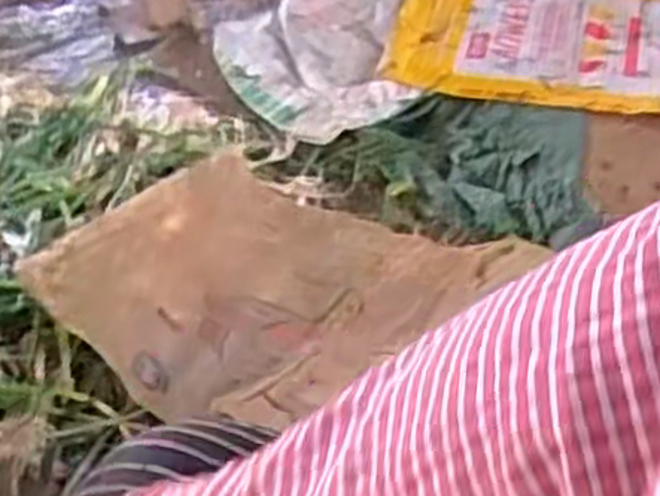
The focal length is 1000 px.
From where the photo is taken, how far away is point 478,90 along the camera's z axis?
1563 millimetres

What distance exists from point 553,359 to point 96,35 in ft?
5.463

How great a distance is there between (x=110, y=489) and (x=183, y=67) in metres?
1.283

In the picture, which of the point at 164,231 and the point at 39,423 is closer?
the point at 39,423

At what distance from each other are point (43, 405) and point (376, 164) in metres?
0.676

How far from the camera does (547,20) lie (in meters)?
1.633

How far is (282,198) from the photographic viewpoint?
1387mm

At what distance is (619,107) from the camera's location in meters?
1.491

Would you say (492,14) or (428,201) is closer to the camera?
(428,201)

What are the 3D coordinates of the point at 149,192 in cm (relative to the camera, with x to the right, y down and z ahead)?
(-19.7, -6.0, 117.0)

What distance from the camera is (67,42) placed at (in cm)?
175.7

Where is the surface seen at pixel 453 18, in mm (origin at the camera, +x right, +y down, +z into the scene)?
(205, -374, 1657)

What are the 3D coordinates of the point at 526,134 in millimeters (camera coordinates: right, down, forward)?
(291, -167, 1468)

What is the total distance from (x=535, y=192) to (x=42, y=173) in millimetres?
636

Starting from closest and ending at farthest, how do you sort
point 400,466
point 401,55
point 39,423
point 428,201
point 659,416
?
1. point 659,416
2. point 400,466
3. point 39,423
4. point 428,201
5. point 401,55

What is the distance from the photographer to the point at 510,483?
7.77 inches

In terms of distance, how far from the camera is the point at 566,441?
0.187 metres

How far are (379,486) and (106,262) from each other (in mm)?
867

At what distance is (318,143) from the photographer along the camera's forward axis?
1528 mm

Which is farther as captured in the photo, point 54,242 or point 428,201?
point 428,201

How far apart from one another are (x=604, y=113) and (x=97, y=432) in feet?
2.947

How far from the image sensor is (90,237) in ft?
3.529

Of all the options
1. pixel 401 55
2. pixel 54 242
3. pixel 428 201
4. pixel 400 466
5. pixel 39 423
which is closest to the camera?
pixel 400 466
